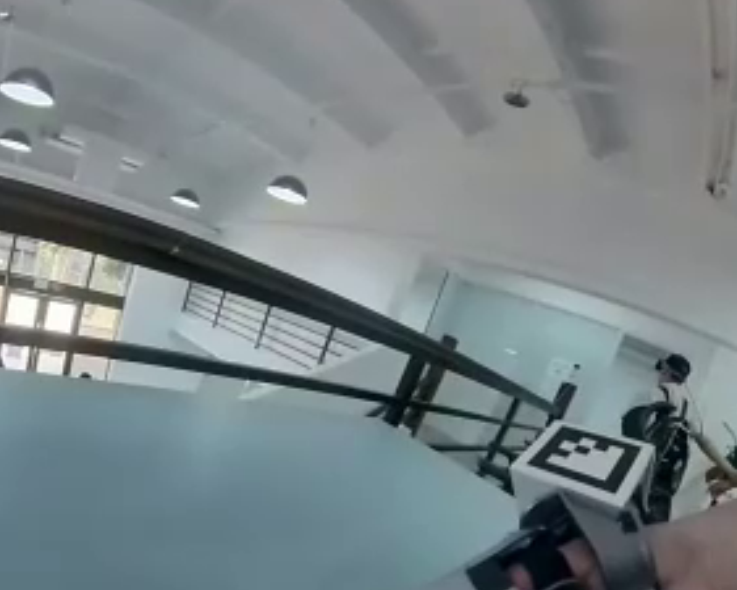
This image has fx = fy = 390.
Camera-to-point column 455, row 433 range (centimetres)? 488 cm
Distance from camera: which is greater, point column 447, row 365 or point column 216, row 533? point column 447, row 365
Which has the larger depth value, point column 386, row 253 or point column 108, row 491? point column 386, row 253
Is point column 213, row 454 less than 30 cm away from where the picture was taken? nope
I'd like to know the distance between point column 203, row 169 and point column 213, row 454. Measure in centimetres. 671 cm
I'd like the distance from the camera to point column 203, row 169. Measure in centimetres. 624 cm
